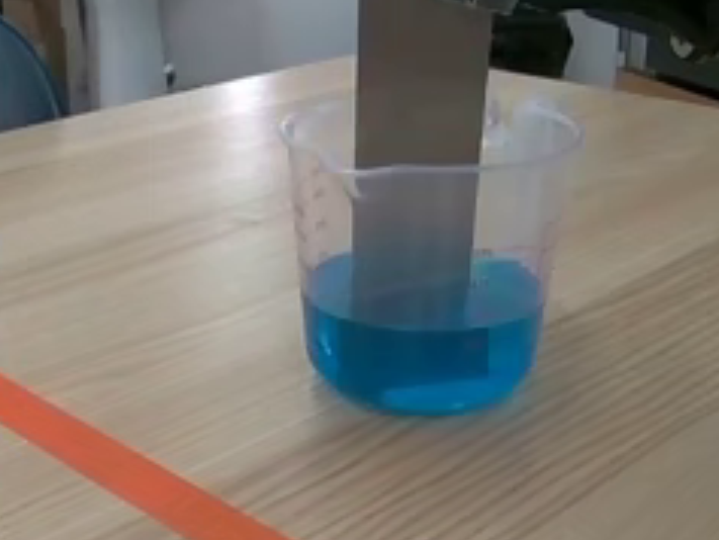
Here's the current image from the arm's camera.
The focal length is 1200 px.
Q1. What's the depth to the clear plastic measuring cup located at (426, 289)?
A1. Around 35.9 centimeters

